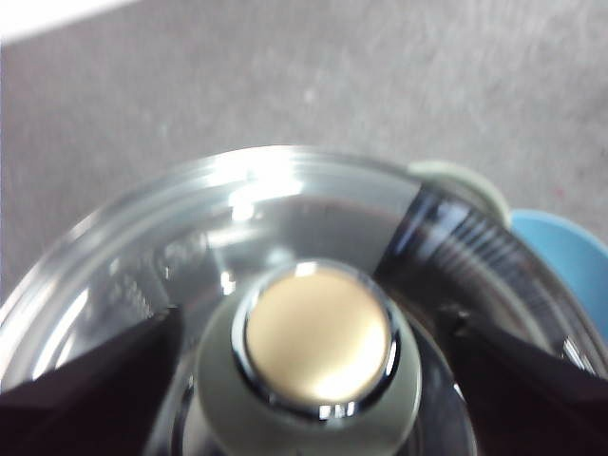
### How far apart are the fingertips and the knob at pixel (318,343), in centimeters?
Roughly 1.7 centimeters.

